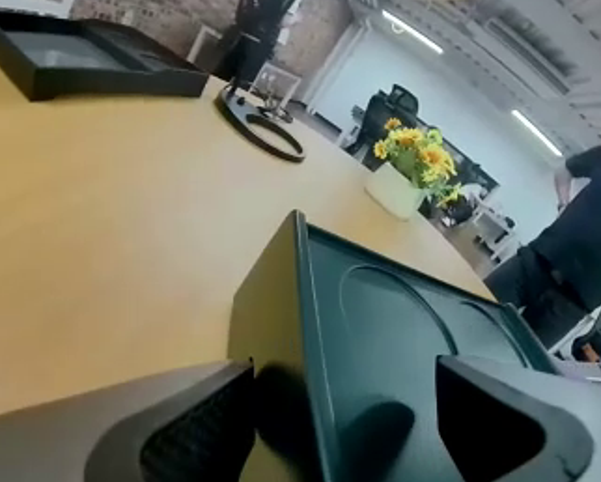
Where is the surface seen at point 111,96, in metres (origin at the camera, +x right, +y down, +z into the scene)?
(-0.241, -0.171, 0.301)

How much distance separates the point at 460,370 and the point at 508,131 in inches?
211.74

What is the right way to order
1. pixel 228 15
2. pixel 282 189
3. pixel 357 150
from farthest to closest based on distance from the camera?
pixel 228 15, pixel 357 150, pixel 282 189

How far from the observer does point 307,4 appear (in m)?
3.342

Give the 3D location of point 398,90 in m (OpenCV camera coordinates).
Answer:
(0.695, -1.110, 1.818)

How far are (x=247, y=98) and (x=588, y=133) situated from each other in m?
5.287

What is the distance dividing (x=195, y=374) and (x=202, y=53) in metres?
3.119

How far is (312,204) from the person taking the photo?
39.0 cm

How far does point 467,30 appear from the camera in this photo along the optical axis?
3.043 meters

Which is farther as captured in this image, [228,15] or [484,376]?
[228,15]

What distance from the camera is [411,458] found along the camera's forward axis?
9.2 centimetres

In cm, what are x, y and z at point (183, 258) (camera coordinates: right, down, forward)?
(-8.3, 1.3, 20.0)

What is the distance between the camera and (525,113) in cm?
357.3

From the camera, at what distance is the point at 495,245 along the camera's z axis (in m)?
4.257

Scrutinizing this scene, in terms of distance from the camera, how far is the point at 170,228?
0.701 feet

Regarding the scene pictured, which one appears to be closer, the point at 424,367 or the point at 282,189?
the point at 424,367

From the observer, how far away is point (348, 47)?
4.472 m

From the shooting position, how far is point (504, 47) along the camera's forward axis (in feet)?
8.342

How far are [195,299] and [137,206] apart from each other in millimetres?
91

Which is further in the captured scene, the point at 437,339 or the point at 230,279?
the point at 230,279

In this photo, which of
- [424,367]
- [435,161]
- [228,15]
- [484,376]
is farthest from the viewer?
[228,15]

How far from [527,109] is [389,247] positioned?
5.374 m

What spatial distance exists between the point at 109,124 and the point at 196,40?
9.493ft
